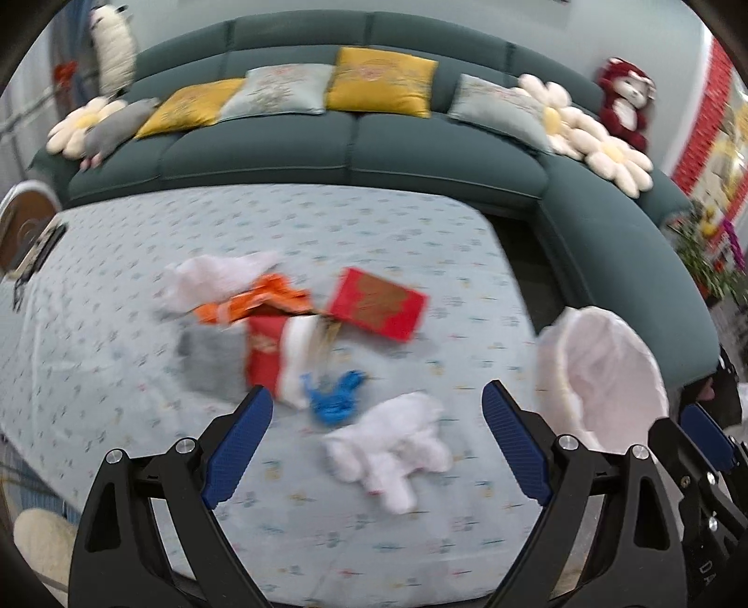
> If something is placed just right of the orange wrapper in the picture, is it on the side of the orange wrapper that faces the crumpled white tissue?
Yes
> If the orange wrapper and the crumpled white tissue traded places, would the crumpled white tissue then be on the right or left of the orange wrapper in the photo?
Left
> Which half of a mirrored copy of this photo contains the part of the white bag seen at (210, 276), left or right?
Right
